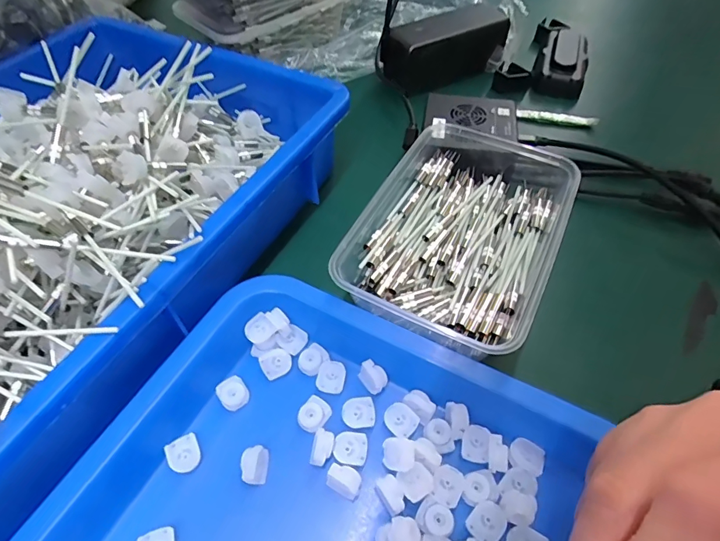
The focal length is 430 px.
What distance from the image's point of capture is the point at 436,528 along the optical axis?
21.8 centimetres

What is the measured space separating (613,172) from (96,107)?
15.93 inches

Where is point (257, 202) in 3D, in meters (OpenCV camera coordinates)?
(-0.064, -0.043, 0.271)

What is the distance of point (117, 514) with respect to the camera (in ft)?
0.76

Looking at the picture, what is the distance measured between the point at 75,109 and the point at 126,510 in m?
0.24

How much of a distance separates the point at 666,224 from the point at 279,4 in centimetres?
41.3

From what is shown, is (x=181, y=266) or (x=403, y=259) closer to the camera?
(x=181, y=266)

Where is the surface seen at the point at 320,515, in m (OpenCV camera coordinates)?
(-0.021, 0.129, 0.228)

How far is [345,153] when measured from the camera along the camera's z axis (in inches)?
17.65

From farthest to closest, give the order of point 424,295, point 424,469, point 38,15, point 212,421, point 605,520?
point 38,15, point 424,295, point 212,421, point 424,469, point 605,520

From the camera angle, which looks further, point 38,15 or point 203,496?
point 38,15

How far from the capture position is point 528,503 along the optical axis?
216 mm

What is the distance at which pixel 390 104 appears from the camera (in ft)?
1.44

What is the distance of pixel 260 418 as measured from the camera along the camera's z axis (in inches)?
10.17

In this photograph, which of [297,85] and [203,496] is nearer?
[203,496]

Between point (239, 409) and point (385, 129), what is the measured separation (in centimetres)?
30.2

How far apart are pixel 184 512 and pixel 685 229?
412 mm

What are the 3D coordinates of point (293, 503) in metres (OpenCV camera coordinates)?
(-0.035, 0.124, 0.231)

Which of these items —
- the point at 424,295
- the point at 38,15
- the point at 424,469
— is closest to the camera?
the point at 424,469

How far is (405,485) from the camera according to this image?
22.5 cm

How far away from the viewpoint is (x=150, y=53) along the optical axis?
40.4cm

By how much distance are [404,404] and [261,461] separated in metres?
0.09

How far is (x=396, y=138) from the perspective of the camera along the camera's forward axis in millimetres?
423
